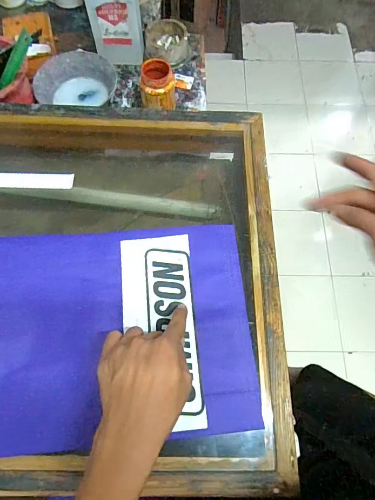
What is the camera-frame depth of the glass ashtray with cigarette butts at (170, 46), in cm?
73.6
